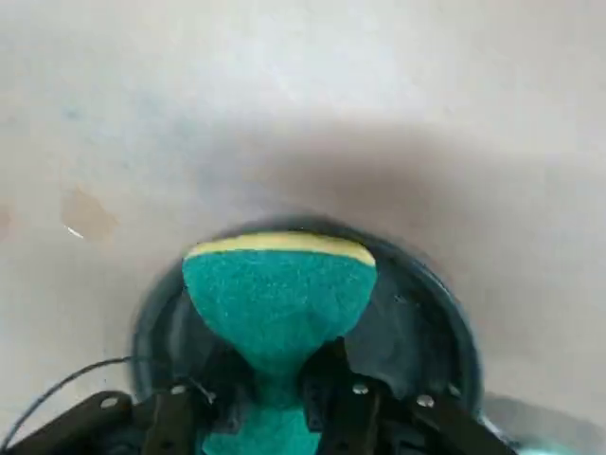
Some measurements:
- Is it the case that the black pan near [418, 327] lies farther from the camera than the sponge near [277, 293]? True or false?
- true
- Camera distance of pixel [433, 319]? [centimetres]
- 16.9 cm
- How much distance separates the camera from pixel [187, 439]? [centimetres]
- 8.2 cm
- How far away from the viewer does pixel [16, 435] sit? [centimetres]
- 23.8 cm
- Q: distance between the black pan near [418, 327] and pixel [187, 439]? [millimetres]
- 125 mm
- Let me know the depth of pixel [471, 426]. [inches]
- 3.5 in
